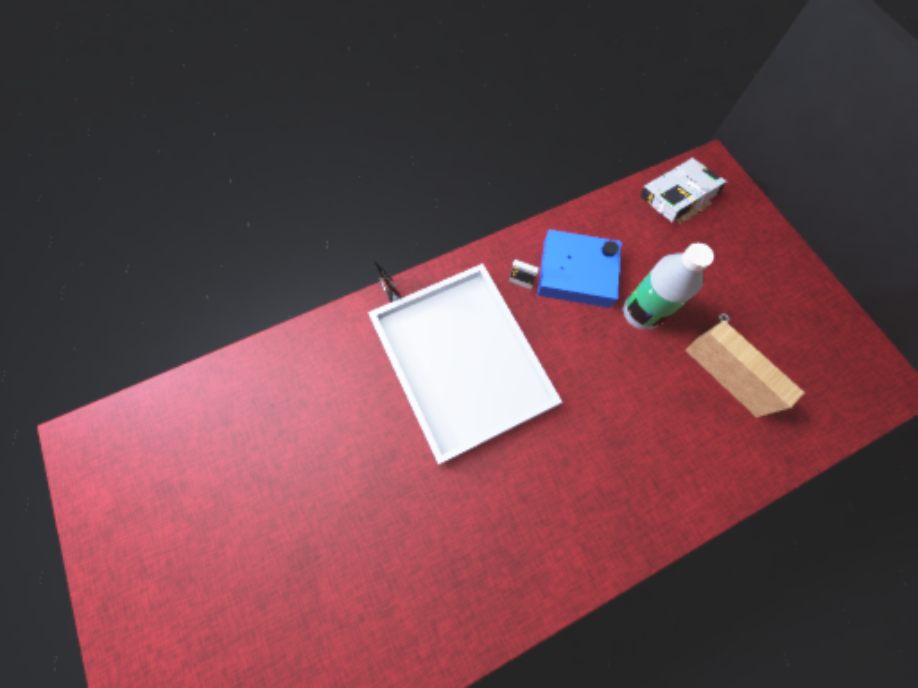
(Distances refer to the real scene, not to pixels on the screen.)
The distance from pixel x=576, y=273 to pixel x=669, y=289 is 13.9 cm.
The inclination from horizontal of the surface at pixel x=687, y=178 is 12°.
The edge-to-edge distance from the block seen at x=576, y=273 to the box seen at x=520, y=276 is 0.9 cm.
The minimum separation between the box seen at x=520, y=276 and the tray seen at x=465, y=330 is 2.9 cm.
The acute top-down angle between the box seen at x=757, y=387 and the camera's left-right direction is 50°.
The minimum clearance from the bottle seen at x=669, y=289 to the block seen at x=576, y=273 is 2.0 cm.
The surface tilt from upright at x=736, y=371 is 1°.
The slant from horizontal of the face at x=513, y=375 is 0°.
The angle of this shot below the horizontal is 70°.
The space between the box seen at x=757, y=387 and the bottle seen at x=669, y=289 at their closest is 5.0 cm.
